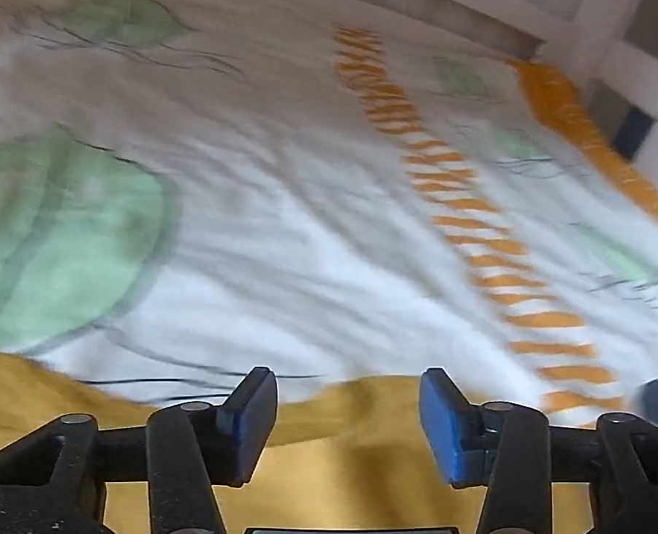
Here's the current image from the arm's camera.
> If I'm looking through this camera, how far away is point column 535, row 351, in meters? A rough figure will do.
0.41 meters.
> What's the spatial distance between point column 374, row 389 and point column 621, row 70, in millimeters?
1065 millimeters.
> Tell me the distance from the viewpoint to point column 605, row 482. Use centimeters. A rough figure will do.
8 centimeters.
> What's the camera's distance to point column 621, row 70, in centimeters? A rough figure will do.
102 centimeters.
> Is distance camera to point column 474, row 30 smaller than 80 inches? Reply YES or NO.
YES.
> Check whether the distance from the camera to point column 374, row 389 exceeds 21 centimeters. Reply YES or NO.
YES.
